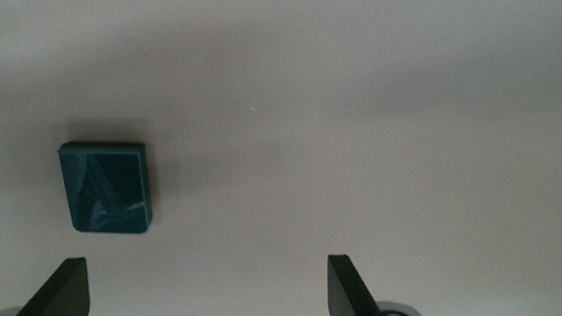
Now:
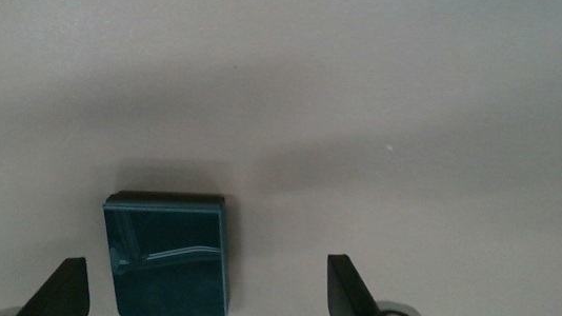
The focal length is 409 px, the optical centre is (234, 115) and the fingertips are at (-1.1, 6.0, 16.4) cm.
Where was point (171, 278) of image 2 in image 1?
[108, 200]
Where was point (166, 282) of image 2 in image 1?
[105, 203]
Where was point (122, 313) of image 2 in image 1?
[75, 226]
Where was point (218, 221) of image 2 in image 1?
[138, 160]
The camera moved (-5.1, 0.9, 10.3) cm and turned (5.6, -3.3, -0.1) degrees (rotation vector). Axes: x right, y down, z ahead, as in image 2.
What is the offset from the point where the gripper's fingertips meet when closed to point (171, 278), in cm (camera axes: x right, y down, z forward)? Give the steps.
Match in image 1: (108, 200)
Lens distortion: small
Corrected for the turn = (108, 200) rotated by (-5.6, 3.3, 0.1) degrees = (130, 241)
Shift in x = 130 - 171 = -41 px
Pixels from centre = 130 - 234 = -104 px
Depth = (focal length · move right - pixels from centre · move ahead) / shift = (409 · (-5.1) - (-104) · 10.3) / (-41) = (-2085.9 - (-1071.2)) / (-41) = -1014.7 / (-41) = 24.7 cm
Right of the camera = (x - centre x) · depth / focal length = (171 - 234) · 24.7 / 409 = -3.8 cm
Down from the camera = (y - centre y) · depth / focal length = (278 - 115) · 24.7 / 409 = 9.8 cm
Offset = (right, down, depth) - fingertips = (-3.8, 9.8, 24.7) - (-1.1, 6.0, 16.4) = (-2.7, 3.8, 8.3) cm
Between the fingers? no
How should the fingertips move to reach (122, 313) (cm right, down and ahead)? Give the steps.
Match in image 1: (75, 226)
Lens distortion: small
Corrected for the turn = (75, 226) rotated by (-5.6, 3.3, 0.1) degrees = (97, 267)
Shift in y = 267 - 313 = -46 px
Pixels from centre = 267 - 115 = 152 px
Depth = (focal length · move down - pixels from centre · move ahead) / shift = (409 · 0.9 - 152 · 10.3) / (-46) = (368.1 - 1565.6) / (-46) = -1197.5 / (-46) = 26.0 cm
Right of the camera ≈ -7.2 cm
Down from the camera ≈ 12.8 cm
Offset = (right, down, depth) - fingertips = (-7.2, 12.8, 26.0) - (-1.1, 6.0, 16.4) = (-6.1, 6.8, 9.6) cm
Between the fingers? no
